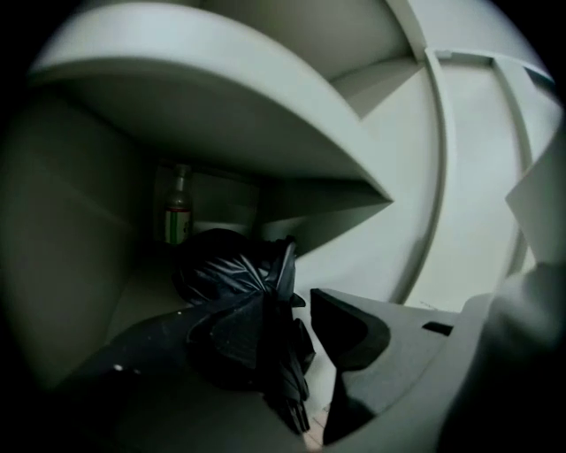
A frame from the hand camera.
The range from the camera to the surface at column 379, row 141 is 13 cm.
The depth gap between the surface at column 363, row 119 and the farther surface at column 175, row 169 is 8 cm.
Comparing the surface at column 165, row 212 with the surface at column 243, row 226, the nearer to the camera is the surface at column 165, row 212.
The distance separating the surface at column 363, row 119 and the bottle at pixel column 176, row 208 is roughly 38 cm.
